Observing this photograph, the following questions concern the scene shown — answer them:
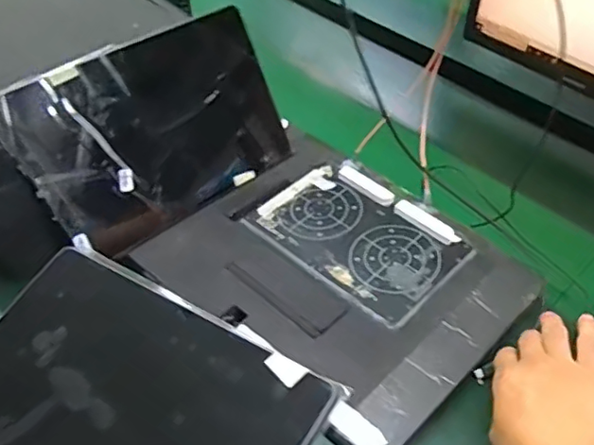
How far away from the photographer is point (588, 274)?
23.65 inches

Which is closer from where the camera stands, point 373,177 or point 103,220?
point 103,220

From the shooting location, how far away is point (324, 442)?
45.7 centimetres

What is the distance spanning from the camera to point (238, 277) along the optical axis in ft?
1.85

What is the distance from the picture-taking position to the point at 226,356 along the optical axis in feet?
1.16

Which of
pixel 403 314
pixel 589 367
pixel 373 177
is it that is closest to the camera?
pixel 589 367

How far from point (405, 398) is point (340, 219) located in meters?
0.22

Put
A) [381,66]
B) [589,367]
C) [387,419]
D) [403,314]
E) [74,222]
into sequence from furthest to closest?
[381,66] → [74,222] → [403,314] → [387,419] → [589,367]

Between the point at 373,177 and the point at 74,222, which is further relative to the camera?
the point at 373,177

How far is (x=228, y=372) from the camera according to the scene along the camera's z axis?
1.134 feet

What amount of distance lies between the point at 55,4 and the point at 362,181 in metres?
0.39

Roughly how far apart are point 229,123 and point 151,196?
0.11 meters

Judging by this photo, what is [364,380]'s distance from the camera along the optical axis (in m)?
0.48

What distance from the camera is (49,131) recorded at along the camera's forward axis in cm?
54.4

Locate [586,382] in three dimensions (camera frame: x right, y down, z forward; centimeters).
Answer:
(20.9, 11.5, 37.6)

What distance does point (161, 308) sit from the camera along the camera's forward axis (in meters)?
0.39

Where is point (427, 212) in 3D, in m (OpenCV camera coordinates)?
(0.144, -0.010, 0.614)

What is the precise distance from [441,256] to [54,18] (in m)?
0.51

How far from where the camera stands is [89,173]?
571 millimetres

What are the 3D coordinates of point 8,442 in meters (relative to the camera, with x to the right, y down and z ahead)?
(-0.172, 0.136, 0.368)

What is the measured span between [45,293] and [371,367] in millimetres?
256

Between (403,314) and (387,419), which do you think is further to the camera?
(403,314)

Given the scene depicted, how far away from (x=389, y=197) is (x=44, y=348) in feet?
1.19
